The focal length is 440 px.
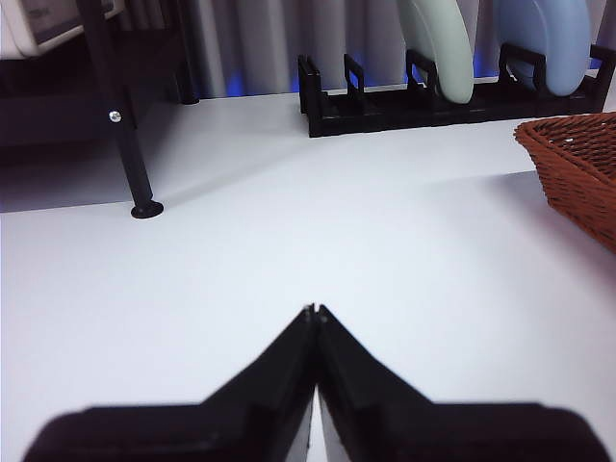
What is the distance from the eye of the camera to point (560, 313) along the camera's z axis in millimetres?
279

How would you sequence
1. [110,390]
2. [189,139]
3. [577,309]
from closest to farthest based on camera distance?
[110,390] → [577,309] → [189,139]

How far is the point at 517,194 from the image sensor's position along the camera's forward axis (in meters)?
0.41

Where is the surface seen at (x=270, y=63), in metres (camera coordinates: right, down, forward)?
(-0.074, -0.280, 0.726)

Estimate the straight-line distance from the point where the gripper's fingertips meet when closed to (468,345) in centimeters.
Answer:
16.2

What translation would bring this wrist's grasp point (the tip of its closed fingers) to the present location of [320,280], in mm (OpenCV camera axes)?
(3, 9, 184)

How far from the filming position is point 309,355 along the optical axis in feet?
0.35

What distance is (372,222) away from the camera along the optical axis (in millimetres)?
380

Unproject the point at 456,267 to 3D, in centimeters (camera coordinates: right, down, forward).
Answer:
(10.4, 2.6, 32.3)

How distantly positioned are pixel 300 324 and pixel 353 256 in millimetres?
228

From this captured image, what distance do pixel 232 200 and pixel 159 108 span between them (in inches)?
13.86

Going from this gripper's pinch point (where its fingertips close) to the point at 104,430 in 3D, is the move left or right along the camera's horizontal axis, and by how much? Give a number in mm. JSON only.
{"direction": "left", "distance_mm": 25}

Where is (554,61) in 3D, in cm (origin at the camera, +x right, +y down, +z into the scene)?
(29.4, -21.0, 54.1)

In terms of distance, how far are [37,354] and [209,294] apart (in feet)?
0.35

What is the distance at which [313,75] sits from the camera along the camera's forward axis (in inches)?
21.42

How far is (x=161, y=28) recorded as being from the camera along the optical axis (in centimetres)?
67.3

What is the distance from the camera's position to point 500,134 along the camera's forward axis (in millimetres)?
540

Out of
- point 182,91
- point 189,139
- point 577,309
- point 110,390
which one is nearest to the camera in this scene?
point 110,390

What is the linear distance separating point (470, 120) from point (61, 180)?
49.7 centimetres

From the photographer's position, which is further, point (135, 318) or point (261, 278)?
point (261, 278)

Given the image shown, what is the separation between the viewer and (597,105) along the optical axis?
587mm

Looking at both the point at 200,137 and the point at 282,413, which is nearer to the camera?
the point at 282,413

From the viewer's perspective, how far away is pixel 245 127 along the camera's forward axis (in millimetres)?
602

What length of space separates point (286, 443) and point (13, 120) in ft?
1.18

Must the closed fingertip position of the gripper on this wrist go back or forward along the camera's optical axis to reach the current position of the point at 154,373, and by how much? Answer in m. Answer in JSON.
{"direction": "forward", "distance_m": 0.120}

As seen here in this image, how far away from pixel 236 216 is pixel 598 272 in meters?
0.29
